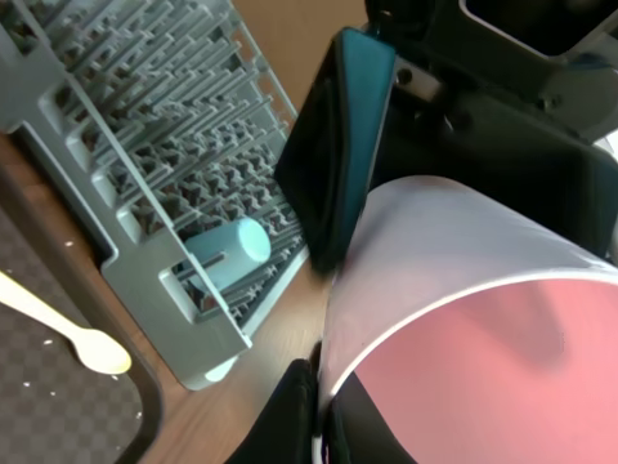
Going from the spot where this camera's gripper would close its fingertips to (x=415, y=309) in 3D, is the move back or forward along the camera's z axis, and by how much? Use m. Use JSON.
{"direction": "back", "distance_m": 0.028}

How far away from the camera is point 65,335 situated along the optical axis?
0.36m

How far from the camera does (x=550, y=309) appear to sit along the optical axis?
0.376 feet

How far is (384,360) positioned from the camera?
12.6cm

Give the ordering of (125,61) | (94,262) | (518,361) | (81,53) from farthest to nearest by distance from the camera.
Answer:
1. (125,61)
2. (81,53)
3. (94,262)
4. (518,361)

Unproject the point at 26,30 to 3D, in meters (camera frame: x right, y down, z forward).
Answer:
(-0.241, -0.172, 0.357)

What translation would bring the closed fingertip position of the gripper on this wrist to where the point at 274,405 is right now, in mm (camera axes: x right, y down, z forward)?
(-6, -4, -23)

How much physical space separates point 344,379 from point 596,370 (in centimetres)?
7.3

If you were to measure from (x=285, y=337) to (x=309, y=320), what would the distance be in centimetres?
9.3

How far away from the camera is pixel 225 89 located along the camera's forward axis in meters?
0.68

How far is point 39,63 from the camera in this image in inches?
14.17

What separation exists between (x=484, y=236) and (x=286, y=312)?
614 millimetres

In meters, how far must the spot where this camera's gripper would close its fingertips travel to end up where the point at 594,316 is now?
0.07

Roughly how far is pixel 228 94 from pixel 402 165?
57.9cm

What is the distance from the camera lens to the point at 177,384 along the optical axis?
1.458 feet

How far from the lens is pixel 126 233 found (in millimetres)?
398

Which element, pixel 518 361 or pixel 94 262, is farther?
pixel 94 262

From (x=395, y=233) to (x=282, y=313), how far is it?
0.59m

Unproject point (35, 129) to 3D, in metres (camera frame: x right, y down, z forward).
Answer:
(-0.250, -0.094, 0.383)

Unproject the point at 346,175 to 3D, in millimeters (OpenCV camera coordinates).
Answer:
(10, -15, 114)

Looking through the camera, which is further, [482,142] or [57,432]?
[57,432]

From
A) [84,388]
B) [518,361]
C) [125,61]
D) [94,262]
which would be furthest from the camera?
[125,61]

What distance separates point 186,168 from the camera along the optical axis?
579 millimetres

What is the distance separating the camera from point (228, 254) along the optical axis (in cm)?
45.4

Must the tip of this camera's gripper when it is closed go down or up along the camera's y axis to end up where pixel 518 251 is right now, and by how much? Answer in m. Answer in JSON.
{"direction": "up", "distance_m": 0.030}

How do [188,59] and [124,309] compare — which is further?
[188,59]

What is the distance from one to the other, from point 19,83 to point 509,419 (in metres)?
0.44
